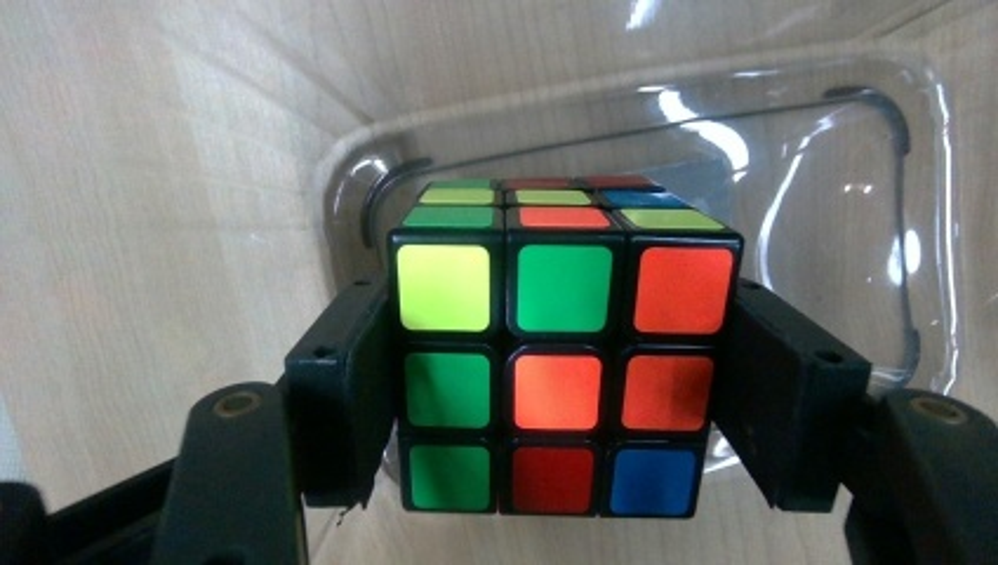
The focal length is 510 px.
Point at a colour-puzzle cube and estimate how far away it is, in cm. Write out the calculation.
Location: (563, 276)
Edge pixels: (401, 340), (714, 347)
Size in pixels = sqrt((714 - 401)^2 + (347 - 340)^2) = 313 px
Physical size ≈ 5.4 cm
Distance = focal length * physical size / size in pixels = 510 * 5.4 / 313 = 8.8 cm
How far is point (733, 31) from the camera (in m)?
0.155
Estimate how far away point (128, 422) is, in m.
0.165
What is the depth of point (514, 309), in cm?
8.5
